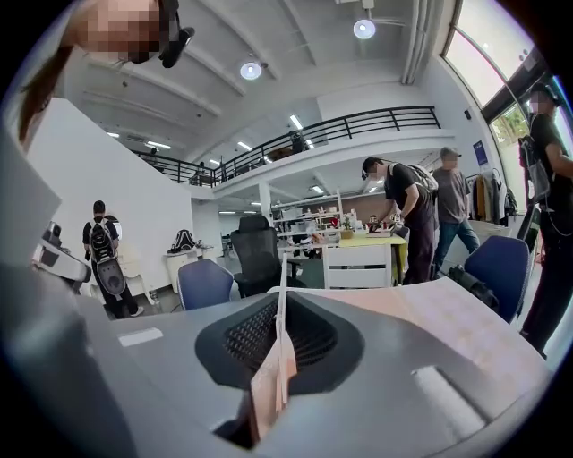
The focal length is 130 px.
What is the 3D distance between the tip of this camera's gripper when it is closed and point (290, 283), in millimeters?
1236

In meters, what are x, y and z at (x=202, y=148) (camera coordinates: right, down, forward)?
(-3.902, -3.701, 5.248)

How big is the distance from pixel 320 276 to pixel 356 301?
221.5cm

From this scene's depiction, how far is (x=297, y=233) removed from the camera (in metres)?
3.552

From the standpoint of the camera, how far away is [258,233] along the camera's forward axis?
143.9 centimetres

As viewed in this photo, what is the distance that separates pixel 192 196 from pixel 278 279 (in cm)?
452.1

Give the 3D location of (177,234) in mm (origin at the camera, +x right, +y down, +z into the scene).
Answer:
(-2144, 165, 2264)

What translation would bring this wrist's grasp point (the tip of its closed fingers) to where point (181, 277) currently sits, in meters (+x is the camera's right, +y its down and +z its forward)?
(-0.655, 0.272, 0.595)

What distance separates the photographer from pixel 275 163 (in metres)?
3.519

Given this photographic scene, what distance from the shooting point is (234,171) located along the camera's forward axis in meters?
4.807

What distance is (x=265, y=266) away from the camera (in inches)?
54.54

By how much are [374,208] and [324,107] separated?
5.533m

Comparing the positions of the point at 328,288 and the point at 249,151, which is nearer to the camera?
the point at 328,288

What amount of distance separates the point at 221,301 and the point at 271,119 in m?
6.491

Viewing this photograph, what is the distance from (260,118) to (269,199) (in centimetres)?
307.1

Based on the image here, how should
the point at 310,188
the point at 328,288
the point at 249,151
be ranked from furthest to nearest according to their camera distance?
1. the point at 310,188
2. the point at 249,151
3. the point at 328,288

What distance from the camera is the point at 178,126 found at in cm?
409.2

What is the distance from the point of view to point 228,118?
4.372m

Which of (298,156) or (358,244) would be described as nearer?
(358,244)

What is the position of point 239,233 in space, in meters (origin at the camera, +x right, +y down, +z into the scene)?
(-0.491, 0.069, 1.390)

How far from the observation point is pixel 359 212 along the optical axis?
6870mm

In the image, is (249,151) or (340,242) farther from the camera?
(249,151)

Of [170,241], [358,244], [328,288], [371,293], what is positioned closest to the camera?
[371,293]

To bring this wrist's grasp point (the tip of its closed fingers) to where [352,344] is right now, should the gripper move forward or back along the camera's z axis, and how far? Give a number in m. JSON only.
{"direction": "back", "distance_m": 0.060}

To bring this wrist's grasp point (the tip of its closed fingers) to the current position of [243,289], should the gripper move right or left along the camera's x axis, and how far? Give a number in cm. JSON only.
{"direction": "left", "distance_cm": 35.8}

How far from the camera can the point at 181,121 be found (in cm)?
388.7

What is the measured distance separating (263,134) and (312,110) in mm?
2578
